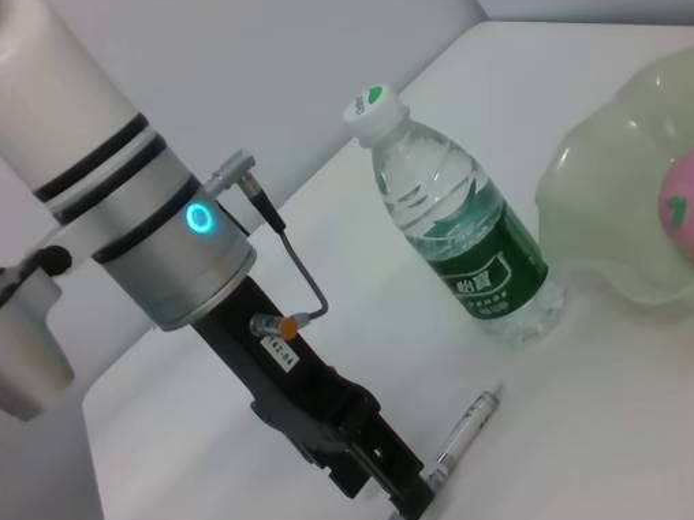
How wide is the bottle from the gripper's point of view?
0.059 m.
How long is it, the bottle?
0.179 m.
